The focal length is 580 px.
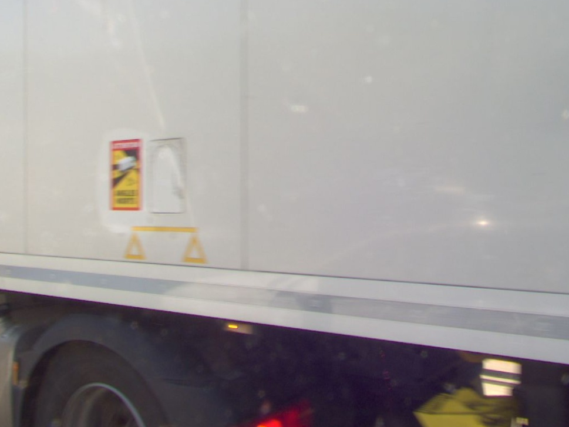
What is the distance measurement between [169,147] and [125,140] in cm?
21

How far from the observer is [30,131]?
8.23 ft

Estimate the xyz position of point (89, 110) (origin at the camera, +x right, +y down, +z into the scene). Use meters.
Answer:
(-0.73, -0.38, 2.28)

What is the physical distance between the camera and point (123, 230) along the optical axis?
85.1 inches

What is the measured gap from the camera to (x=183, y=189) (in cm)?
199

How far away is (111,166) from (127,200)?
146 mm

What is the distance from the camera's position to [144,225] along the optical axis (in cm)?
209

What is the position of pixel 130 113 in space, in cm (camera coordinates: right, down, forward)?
(-55, -35, 215)

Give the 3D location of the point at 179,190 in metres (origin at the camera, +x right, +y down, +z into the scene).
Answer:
(-0.35, -0.08, 1.99)

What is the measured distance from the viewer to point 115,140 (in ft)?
7.19

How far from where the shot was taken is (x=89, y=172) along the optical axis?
7.52 feet

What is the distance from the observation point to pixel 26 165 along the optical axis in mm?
2520

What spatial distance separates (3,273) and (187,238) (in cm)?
99

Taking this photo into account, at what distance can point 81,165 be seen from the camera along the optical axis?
232 cm

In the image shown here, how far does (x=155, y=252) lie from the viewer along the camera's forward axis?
206 centimetres

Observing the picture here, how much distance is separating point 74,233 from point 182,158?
2.07ft
